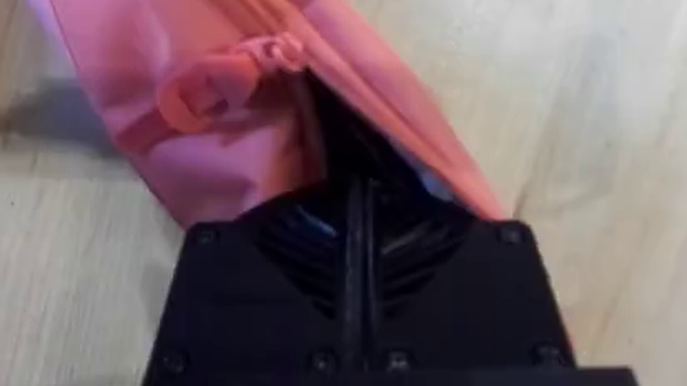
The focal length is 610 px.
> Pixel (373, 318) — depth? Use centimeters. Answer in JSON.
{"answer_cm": 13.7}
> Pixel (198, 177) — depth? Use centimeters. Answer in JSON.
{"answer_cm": 18.4}
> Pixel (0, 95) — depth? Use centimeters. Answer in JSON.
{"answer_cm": 22.3}
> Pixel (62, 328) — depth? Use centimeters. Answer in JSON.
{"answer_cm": 24.6}
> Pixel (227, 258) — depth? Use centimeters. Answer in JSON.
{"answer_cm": 15.6}
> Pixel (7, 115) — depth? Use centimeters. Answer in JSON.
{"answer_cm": 22.5}
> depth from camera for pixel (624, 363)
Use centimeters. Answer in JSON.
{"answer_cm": 30.6}
